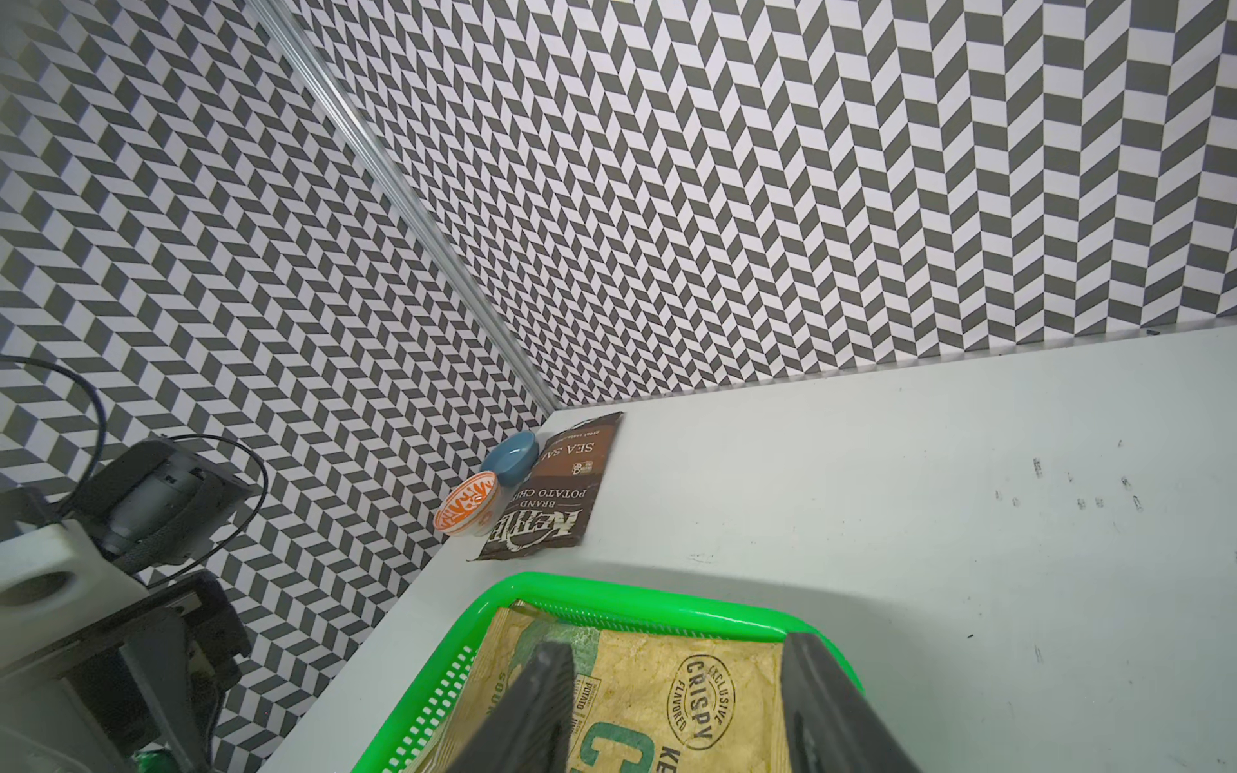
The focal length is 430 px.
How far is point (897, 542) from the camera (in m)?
0.370
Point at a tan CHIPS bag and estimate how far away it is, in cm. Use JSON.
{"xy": [643, 696], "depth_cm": 27.1}
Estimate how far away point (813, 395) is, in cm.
55.7
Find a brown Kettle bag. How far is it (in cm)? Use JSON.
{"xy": [559, 495], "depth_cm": 63.4}
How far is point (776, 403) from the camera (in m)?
0.577
